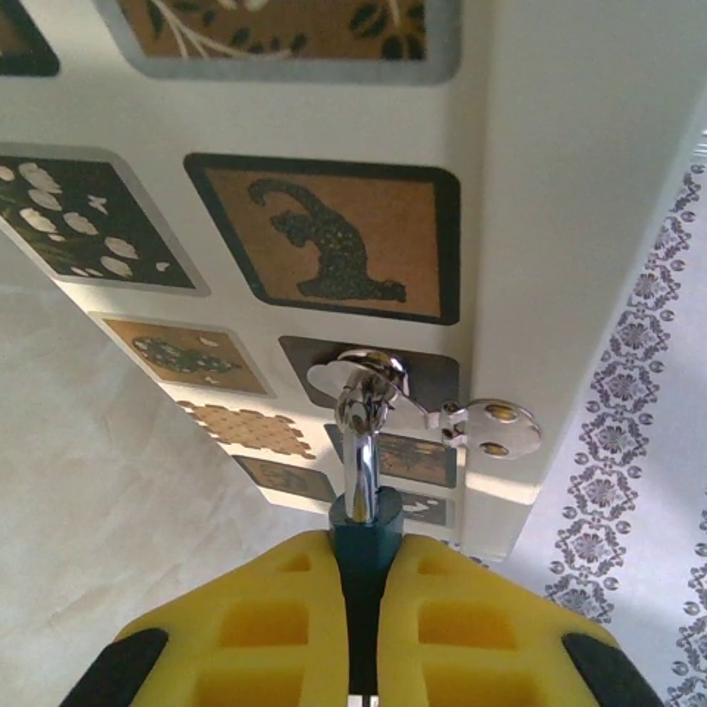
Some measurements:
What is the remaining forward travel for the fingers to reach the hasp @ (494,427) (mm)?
14 millimeters
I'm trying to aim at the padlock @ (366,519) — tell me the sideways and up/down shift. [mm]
Right: 0 millimeters / up: 16 millimeters
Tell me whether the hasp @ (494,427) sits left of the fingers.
No
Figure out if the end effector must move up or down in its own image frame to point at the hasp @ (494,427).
Up
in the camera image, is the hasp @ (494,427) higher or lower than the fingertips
Higher
